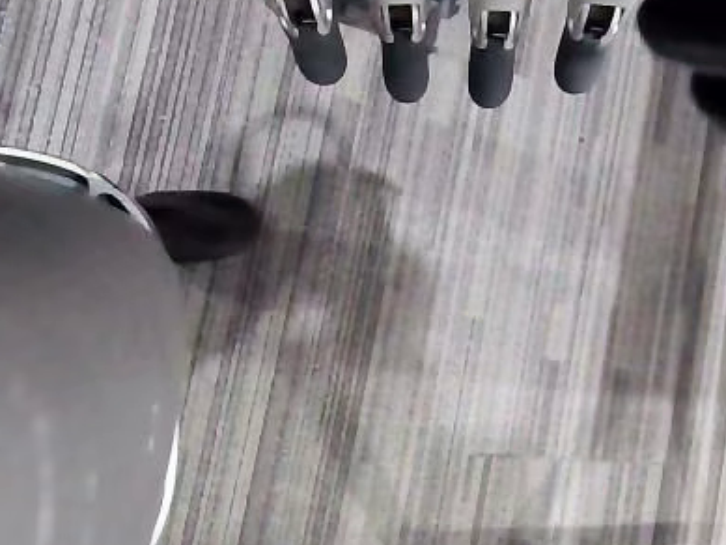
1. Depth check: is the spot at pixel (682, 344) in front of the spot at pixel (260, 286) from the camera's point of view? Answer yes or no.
No
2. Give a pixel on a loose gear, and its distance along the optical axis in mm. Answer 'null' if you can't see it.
null
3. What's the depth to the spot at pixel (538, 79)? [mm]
Around 654 mm
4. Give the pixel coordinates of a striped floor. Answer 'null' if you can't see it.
(473, 379)
